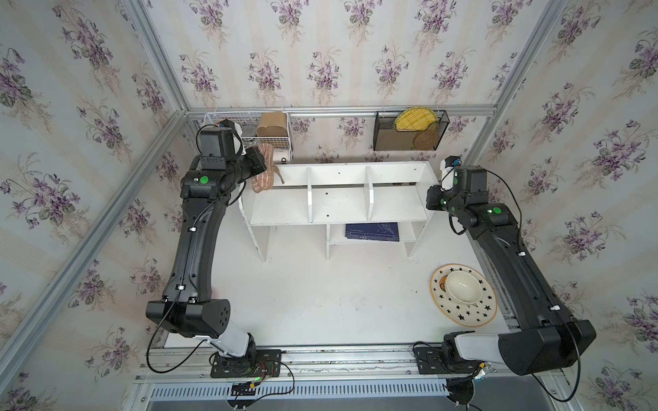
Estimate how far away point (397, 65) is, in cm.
87.7
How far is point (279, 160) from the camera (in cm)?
95.0
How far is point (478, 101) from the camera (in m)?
0.968
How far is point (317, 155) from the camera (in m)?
1.161
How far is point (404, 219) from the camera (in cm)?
79.1
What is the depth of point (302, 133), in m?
1.077
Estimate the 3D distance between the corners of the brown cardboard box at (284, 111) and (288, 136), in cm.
9.2
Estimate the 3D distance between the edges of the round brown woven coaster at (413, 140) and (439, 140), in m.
0.103
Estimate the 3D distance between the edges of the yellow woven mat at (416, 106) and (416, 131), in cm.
9.8
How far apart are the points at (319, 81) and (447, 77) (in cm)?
46.4
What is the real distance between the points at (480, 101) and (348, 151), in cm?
55.1
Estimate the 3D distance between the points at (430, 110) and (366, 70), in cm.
27.8
